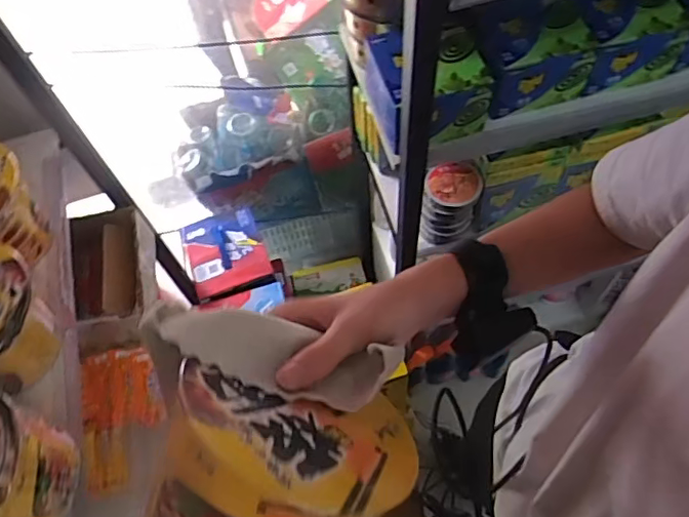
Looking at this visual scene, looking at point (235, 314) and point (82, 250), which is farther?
point (82, 250)

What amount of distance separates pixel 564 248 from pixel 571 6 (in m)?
0.45

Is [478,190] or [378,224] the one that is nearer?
[478,190]

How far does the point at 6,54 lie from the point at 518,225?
2.123 feet

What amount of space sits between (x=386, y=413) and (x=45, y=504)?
35.2cm

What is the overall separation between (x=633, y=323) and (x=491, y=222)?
0.62 metres

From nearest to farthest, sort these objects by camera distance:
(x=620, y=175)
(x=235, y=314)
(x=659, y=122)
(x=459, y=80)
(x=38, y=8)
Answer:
(x=235, y=314) < (x=620, y=175) < (x=459, y=80) < (x=659, y=122) < (x=38, y=8)

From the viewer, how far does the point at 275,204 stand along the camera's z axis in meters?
1.46

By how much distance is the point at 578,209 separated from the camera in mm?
470

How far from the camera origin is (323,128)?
128.6 centimetres

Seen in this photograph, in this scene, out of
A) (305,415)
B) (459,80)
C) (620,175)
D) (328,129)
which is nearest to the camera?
(305,415)

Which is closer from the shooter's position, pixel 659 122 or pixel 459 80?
pixel 459 80

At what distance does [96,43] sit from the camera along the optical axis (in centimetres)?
186.0

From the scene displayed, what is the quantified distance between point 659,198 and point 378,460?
255 millimetres

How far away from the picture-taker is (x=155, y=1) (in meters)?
1.85

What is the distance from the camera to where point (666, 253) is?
0.37 metres

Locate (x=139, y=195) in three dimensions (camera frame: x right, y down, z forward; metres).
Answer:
(-0.725, -0.224, 2.041)

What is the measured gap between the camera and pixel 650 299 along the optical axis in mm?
380

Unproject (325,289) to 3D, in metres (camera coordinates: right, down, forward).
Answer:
(-0.053, 0.088, 1.623)

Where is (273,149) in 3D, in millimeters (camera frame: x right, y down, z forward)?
(-164, -252, 1326)

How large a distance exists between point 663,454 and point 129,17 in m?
1.96

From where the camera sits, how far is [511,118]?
797 millimetres

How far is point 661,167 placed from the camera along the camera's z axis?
1.265ft
